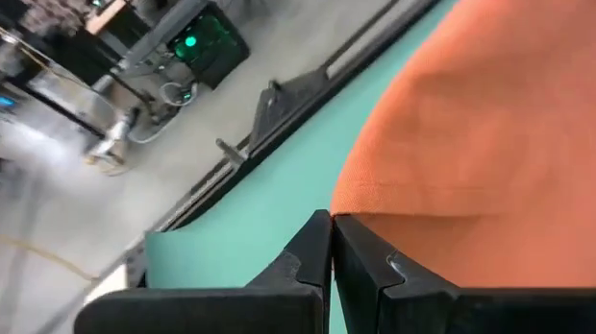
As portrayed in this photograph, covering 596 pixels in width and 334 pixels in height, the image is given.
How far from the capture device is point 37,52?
224.5 cm

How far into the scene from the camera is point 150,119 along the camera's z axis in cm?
249.7

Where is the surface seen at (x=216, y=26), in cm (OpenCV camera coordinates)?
(-60.7, -105.2, 233.6)

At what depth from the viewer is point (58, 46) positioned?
7.463ft

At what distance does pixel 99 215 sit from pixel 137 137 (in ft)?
2.10

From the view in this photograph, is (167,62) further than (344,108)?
Yes

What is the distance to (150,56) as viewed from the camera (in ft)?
7.80

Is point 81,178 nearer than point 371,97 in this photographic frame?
No

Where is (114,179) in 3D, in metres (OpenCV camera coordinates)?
(-1.366, 0.097, 2.322)

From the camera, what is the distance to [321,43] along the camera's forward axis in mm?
1834

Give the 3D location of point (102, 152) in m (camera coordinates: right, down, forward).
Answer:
(-1.638, -0.124, 2.607)

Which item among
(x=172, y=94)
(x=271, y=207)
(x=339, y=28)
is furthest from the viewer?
(x=172, y=94)

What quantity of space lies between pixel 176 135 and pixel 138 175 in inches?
15.22

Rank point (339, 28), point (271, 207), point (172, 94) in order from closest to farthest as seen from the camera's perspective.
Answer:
1. point (271, 207)
2. point (339, 28)
3. point (172, 94)

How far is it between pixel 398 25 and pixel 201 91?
210.4 centimetres

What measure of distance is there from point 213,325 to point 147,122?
2749mm

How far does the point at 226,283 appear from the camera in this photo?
1.120 feet

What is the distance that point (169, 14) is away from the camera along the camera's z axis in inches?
87.16

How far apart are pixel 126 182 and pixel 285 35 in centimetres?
151.8

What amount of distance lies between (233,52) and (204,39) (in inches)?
10.82

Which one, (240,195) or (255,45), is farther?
(255,45)

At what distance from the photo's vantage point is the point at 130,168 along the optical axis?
2.30 metres

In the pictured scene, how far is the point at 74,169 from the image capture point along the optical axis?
9.026 feet
